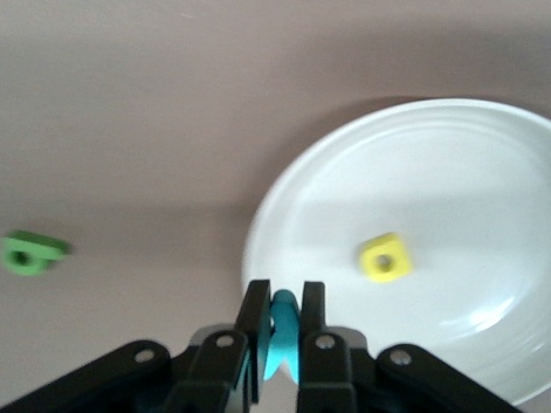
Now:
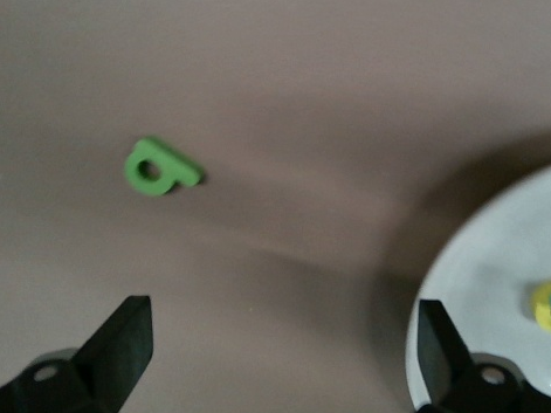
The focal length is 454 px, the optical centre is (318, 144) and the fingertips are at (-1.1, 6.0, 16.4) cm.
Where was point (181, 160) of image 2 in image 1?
[45, 243]
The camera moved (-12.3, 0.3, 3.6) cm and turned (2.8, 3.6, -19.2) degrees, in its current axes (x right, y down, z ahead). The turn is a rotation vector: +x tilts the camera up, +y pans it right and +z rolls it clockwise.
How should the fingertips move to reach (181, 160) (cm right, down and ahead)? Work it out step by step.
In image 1: (45, 243)
Lens distortion: small
Corrected for the turn = (45, 243) rotated by (-2.8, -3.6, 19.2) degrees = (-20, 165)
Parallax in x = -20 − 181 = -201 px
Pixels from centre = -20 − 318 = -338 px
Depth = (focal length × move right − pixels from centre × move ahead) ÷ parallax = (454 × (-12.3) − (-338) × 3.6) ÷ (-201) = (-5584.2 − (-1216.8)) ÷ (-201) = -4367.4 ÷ (-201) = 21.7 cm
Right of the camera = (x − centre x) × depth ÷ focal length = (181 − 318) × 21.7 ÷ 454 = -6.5 cm
Down from the camera = (y − centre y) × depth ÷ focal length = (160 − 144) × 21.7 ÷ 454 = 0.8 cm
Offset = (right, down, depth) − fingertips = (-6.5, 0.8, 21.7) − (-1.1, 6.0, 16.4) = (-5.4, -5.2, 5.3) cm
Between the fingers? no
